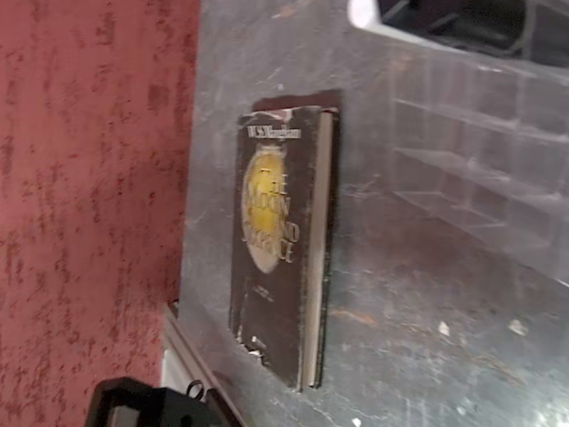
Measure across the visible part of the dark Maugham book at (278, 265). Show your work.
Actual size ≈ 21.4 cm
Endpoints: (272, 370), (288, 108)
Apparent size = √((288 − 272)² + (370 − 108)²) = 262 px
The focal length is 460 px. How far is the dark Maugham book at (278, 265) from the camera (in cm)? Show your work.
Depth = focal length × actual size / apparent size = 460 × 21.4 / 262 = 37.6 cm
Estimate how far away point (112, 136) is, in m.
0.649
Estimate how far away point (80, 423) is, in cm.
72.5
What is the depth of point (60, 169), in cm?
62.5
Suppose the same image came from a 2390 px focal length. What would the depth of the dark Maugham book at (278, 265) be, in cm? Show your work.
Depth = focal length × actual size / apparent size = 2390 × 21.4 / 262 = 195.2 cm
